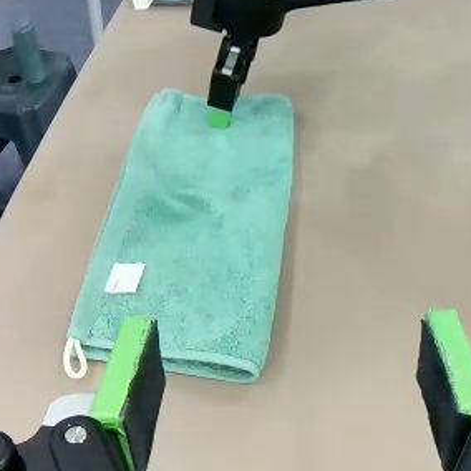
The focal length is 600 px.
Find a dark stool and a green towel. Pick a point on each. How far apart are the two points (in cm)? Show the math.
Dark stool: pixel (10, 108), depth ~ 136.6 cm
Green towel: pixel (198, 211), depth ~ 57.8 cm
Difference in the image plane ~ 62.7 cm
Depth difference = 136.6 - 57.8 = 78.8 cm
Total distance = sqrt(difference in the image plane**2 + depth difference**2) = sqrt(62.7**2 + 78.8**2) = 100.7 cm
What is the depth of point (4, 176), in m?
1.721
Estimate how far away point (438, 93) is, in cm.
73.5
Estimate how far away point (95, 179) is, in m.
0.598
